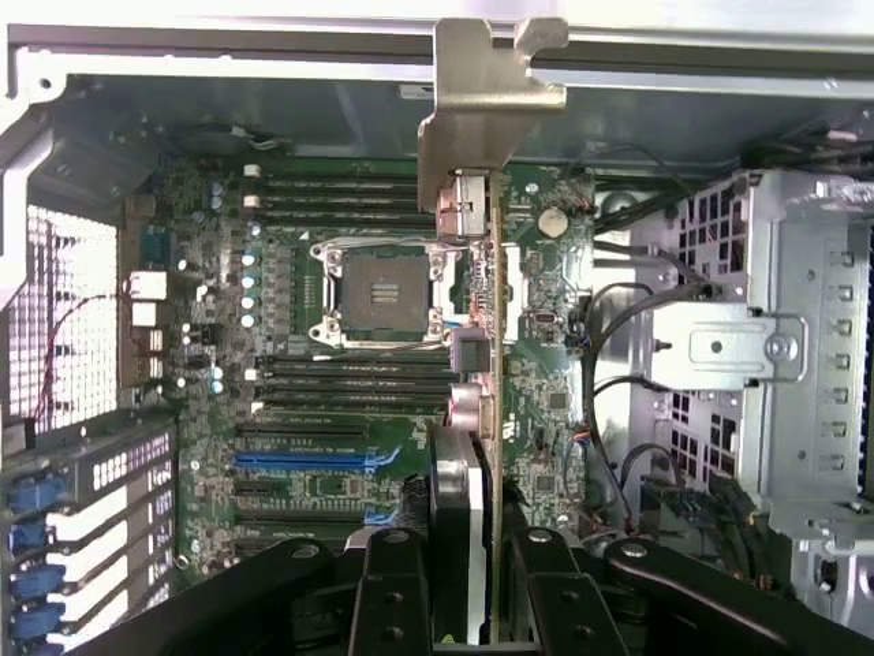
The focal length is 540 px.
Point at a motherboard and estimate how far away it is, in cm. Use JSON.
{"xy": [320, 294], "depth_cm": 36.4}
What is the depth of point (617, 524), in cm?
36.6
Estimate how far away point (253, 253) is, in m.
0.362
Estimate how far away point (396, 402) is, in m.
0.366
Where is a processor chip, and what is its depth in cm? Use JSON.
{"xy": [387, 290], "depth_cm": 36.3}
